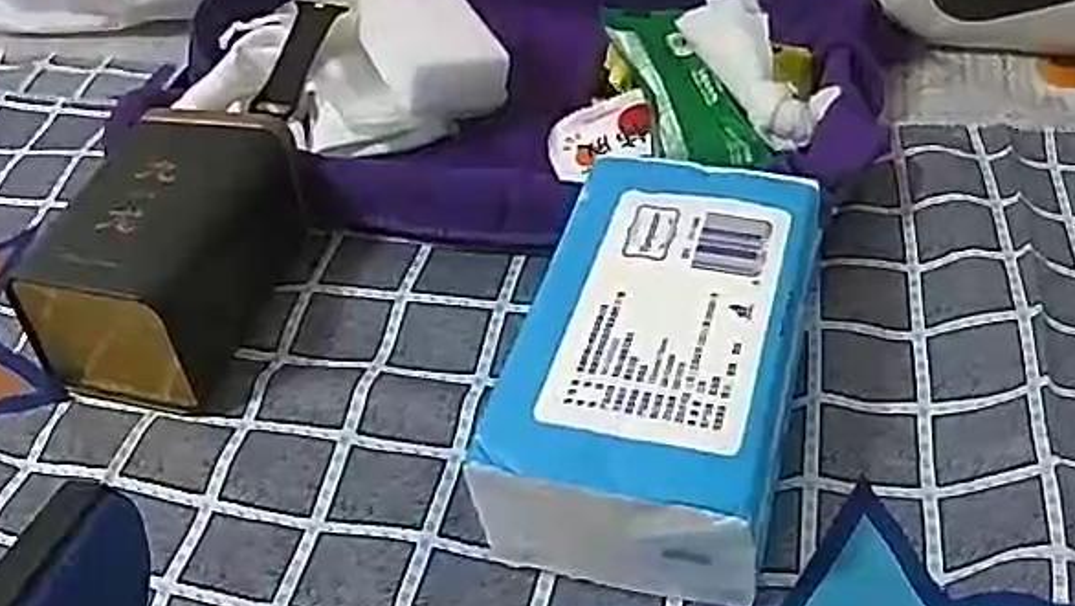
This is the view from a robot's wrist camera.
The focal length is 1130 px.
Prompt: Down or up in the picture: which way must the purple cloth tray seen at (479, 184) go to end up at the blue tissue pack?
a: down
b: up
Response: a

Prompt: At a 40 millimetres opening, is the blue tissue pack too wide for the gripper fingers?
a: Yes
b: No
Response: a

